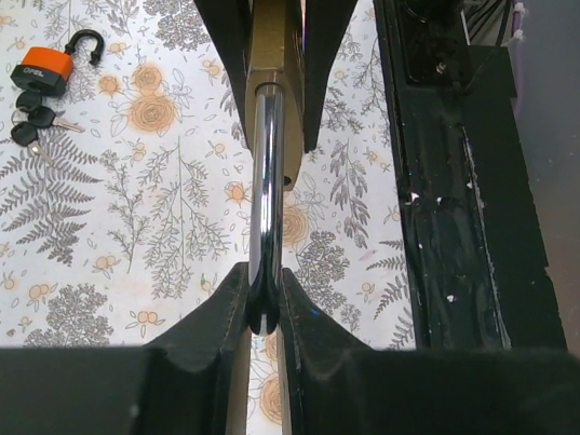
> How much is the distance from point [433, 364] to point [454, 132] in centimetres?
43.9 cm
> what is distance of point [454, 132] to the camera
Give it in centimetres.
43.4 cm
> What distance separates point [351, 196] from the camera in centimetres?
40.0 cm
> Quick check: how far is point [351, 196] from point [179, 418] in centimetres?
36.0 cm
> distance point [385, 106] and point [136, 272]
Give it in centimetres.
28.9 cm
